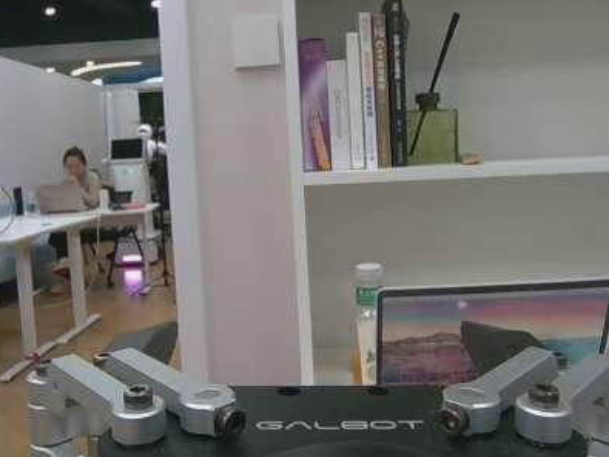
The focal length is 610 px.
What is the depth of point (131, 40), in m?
5.87
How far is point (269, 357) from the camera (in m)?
1.19
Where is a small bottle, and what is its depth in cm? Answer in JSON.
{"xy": [367, 270], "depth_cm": 89.7}
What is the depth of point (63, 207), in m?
4.50
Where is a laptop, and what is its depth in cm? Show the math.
Pixel: (561, 315)
Opposite edges: (378, 338), (607, 327)
Size in pixels = sqrt((607 - 378)^2 + (338 - 327)^2) = 229 px
Real size: about 29.3 cm
Depth = focal length * real size / size in pixels = 610 * 29.3 / 229 = 78.0 cm
